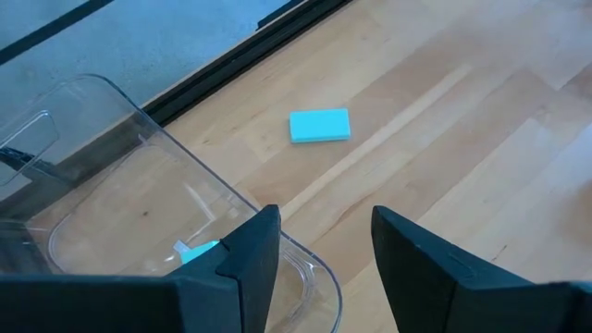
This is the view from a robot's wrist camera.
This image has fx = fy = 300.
longest side of the mint-teal block at pixel (317,125) ... 6.2 cm
the mint-teal block at pixel (317,125) grip opening ... 3.3 cm
the mint-teal block at pixel (317,125) camera depth ... 31.3 cm
